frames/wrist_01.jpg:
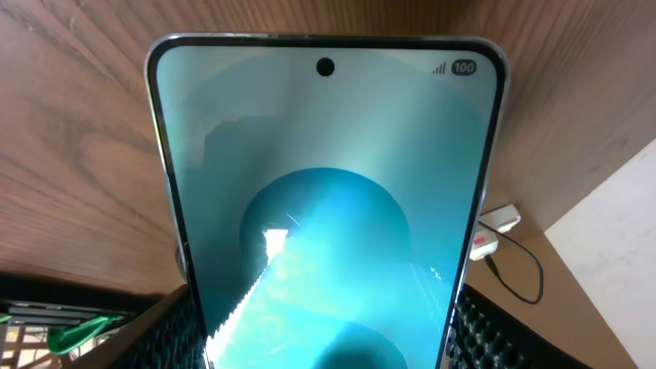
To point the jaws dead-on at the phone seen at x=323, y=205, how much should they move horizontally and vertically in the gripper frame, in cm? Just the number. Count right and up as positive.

-0.1, 3.5

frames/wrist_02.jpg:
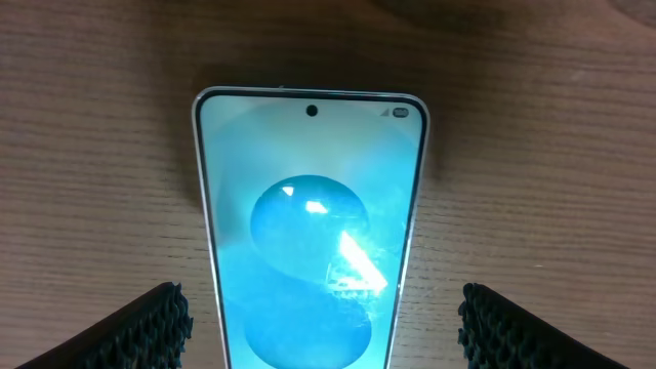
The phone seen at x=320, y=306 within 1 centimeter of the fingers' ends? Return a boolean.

False

